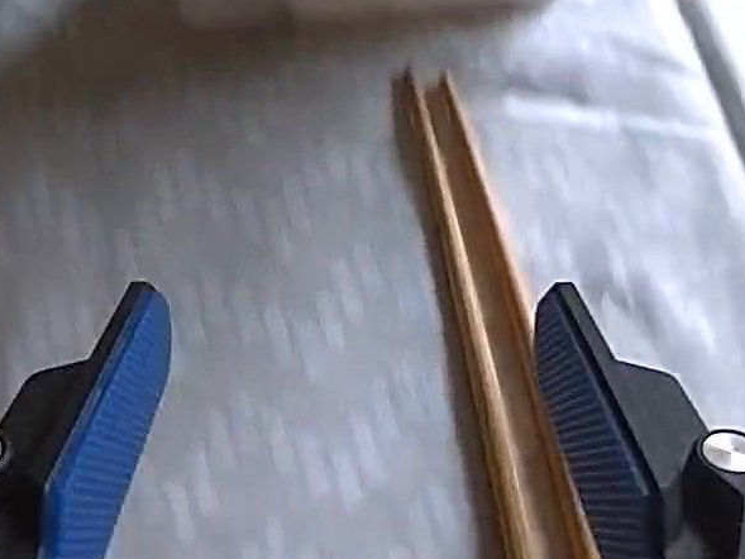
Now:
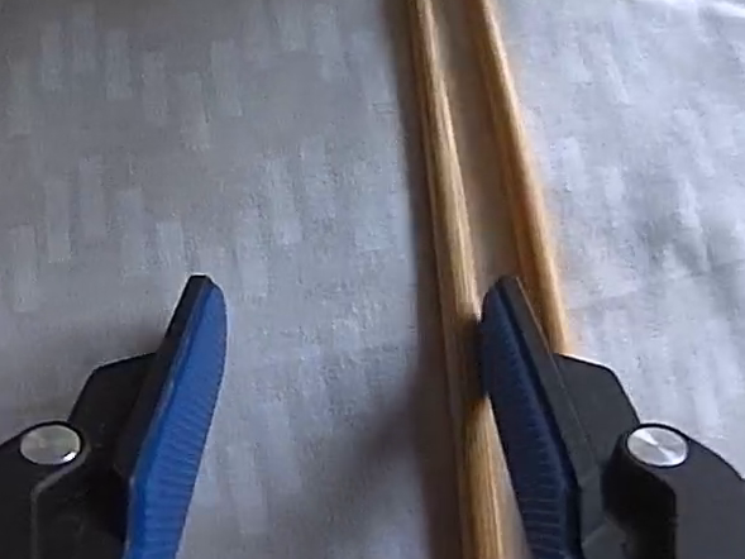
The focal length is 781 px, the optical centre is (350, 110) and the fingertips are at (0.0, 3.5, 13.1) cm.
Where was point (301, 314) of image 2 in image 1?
[369, 361]
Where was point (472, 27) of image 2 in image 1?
[461, 154]
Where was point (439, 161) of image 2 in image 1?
[452, 248]
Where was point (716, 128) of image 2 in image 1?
[633, 209]
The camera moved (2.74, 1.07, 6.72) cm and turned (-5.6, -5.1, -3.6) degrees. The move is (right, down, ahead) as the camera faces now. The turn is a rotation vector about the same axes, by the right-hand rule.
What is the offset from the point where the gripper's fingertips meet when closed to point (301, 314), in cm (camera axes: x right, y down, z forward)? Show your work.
Match in image 1: (369, 361)
Lens distortion: small
With the camera's turn undone = (369, 361) rotated by (5.6, 5.1, 3.6) degrees = (424, 283)
Shift in x = 424 - 301 = 123 px
Pixels from centre = 424 - 350 = 74 px
Depth = (focal length * move right - pixels from centre * move ahead) / shift = (781 * 2.74 - 74 * 6.72) / 123 = (2139.94 - 497.28) / 123 = 1642.66 / 123 = 13.4 cm
Right of the camera = (x - centre x) * depth / focal length = (301 - 350) * 13.4 / 781 = -0.8 cm
Down from the camera = (y - centre y) * depth / focal length = (314 - 110) * 13.4 / 781 = 3.5 cm
Offset = (right, down, depth) - fingertips = (-0.8, 3.5, 13.4) - (0.0, 3.5, 13.1) = (-0.8, 0.0, 0.3) cm
Between the fingers? yes
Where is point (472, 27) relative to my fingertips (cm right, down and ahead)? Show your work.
Match in image 1: (461, 154)
Lens distortion: small
With the camera's turn undone = (461, 154) rotated by (5.6, 5.1, 3.6) degrees = (532, 87)
Shift in x = 532 - 472 = 60 px
Pixels from centre = 532 - 350 = 182 px
Depth = (focal length * move right - pixels from centre * move ahead) / shift = (781 * 2.74 - 182 * 6.72) / 60 = (2139.94 - 1223.04) / 60 = 916.9 / 60 = 15.3 cm
Right of the camera = (x - centre x) * depth / focal length = (472 - 350) * 15.3 / 781 = 2.4 cm
Down from the camera = (y - centre y) * depth / focal length = (27 - 110) * 15.3 / 781 = -1.6 cm
Offset = (right, down, depth) - fingertips = (2.4, -1.6, 15.3) - (0.0, 3.5, 13.1) = (2.4, -5.1, 2.2) cm
Between the fingers? no
